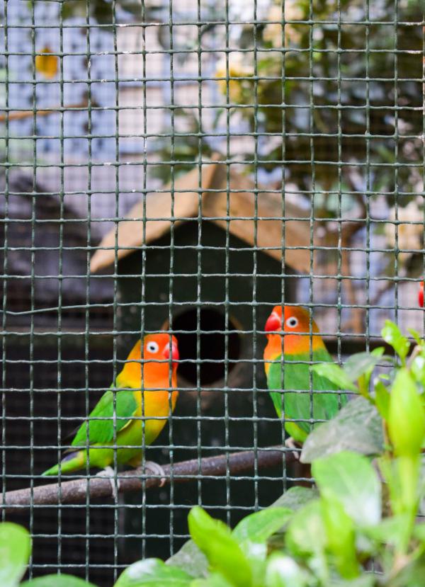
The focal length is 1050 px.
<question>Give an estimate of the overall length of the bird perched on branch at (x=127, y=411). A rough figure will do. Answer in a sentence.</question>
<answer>It's about 13 cm long.</answer>
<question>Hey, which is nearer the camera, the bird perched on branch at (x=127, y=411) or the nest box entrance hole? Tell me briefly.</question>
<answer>The bird perched on branch, it seems.</answer>
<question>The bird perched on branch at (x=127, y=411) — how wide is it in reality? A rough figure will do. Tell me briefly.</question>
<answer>Looks like 5 cm.</answer>
